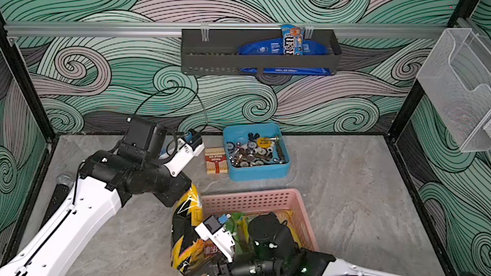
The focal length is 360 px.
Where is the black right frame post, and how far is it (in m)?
(408, 100), 1.156 m
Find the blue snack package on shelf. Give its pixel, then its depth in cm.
(291, 42), 91.5 cm
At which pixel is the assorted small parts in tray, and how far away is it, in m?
(257, 151), 1.173 m
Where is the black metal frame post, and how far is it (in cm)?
(8, 53), 100.3 cm
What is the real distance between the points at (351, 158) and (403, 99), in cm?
25.2
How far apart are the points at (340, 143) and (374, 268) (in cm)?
44.2
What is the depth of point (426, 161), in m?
1.10
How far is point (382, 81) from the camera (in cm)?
112.2
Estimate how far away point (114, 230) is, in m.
1.00
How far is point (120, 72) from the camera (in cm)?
110.2
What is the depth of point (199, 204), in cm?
78.1
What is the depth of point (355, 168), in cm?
113.9
